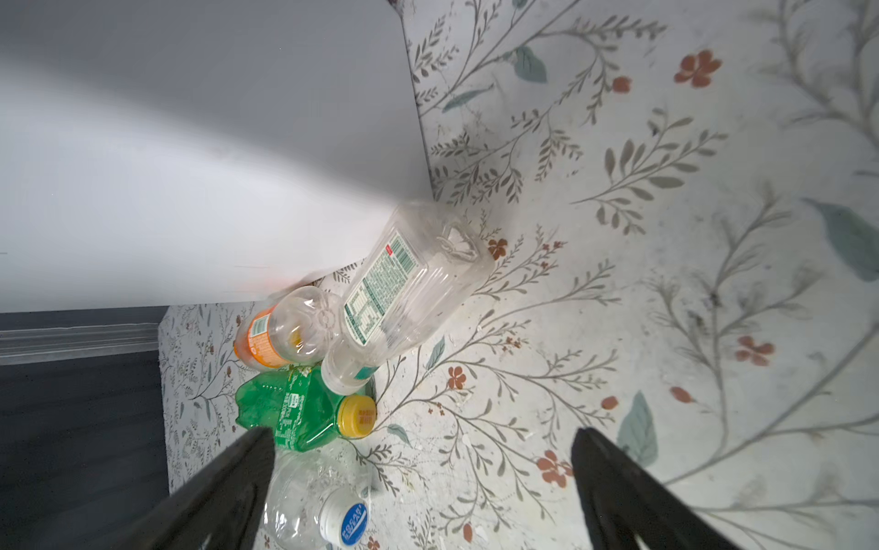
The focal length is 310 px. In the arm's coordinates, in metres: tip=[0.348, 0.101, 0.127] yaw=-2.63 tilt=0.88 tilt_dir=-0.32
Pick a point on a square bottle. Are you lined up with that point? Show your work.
Square bottle: pixel (404, 285)
Going straight down, the gripper lands at: (542, 380)
Error right in the image ≈ -0.050 m
Error up in the image ≈ 0.052 m
Image right, in the arm's axes = (cos(yaw), sin(yaw)) = (cos(-2.63), sin(-2.63)) = (-0.872, -0.490)
Image up, in the arm's axes = (-sin(yaw), cos(yaw)) = (0.490, -0.872)
Move = error right × image right + error up × image up = -0.050 × (-0.872, -0.490) + 0.052 × (0.490, -0.872) = (0.069, -0.021) m
Target = tip + move = (0.348, 0.101) + (0.069, -0.021) = (0.417, 0.080) m
Distance to move = √(0.069² + (-0.021)²) = 0.072 m
Lined up (within 0.02 m)? 0.072 ≥ 0.02, so no
